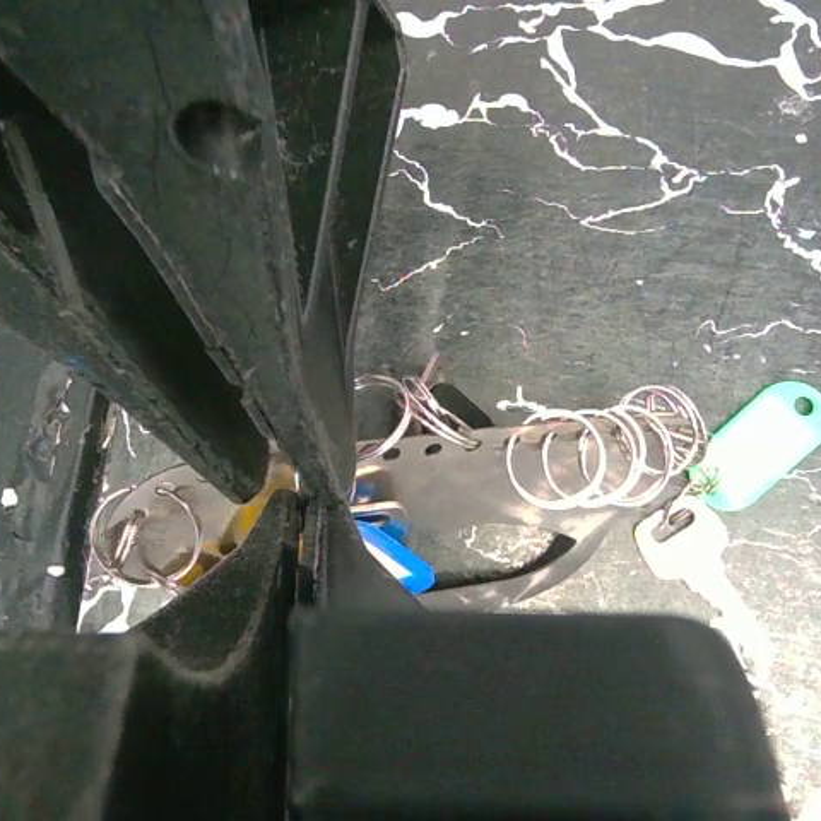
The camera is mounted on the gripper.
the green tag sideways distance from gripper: right: 143 mm
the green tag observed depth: 228 mm
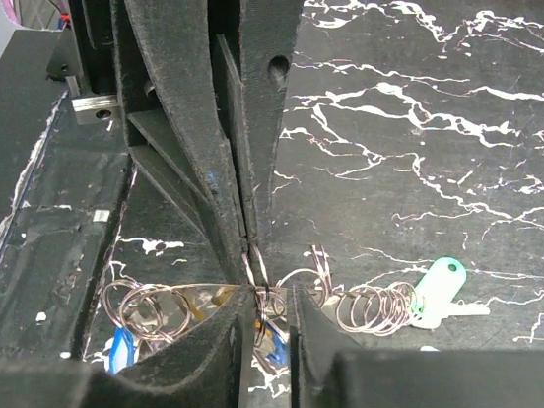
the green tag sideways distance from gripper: right: 104 mm
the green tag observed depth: 273 mm
